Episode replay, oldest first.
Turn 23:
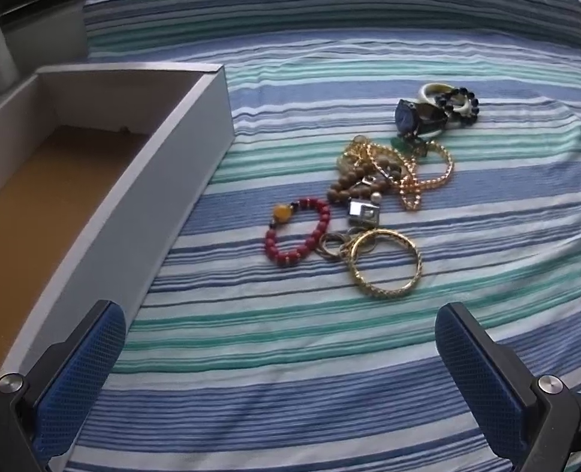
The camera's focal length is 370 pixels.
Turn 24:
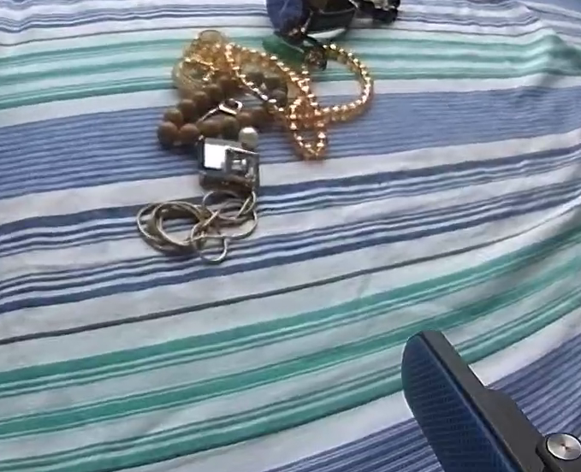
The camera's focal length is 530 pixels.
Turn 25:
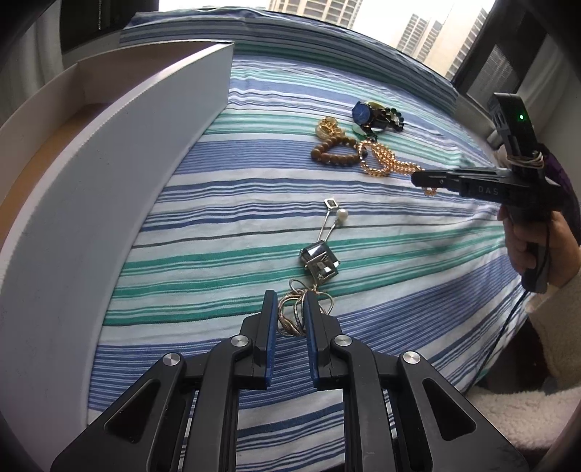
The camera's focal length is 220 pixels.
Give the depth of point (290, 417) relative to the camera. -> 11.6 centimetres
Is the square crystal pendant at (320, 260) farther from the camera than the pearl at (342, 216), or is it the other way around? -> the pearl
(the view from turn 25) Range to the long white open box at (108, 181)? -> 10.1 centimetres
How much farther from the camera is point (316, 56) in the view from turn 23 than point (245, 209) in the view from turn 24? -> 29.7 centimetres
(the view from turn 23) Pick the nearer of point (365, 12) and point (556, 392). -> point (556, 392)
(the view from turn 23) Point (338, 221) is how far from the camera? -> 35.9 centimetres
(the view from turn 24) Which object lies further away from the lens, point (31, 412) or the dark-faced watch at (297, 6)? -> the dark-faced watch at (297, 6)
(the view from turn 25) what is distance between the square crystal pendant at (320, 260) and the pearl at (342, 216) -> 6.2 centimetres
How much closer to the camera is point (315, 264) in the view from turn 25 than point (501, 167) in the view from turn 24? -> 18.3 centimetres
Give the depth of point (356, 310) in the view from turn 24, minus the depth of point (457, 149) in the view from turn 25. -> -15.8 centimetres
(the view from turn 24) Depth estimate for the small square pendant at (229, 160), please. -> 26.8 centimetres
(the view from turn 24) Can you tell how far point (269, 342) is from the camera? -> 23.0 centimetres
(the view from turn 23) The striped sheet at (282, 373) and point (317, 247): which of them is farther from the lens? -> point (317, 247)
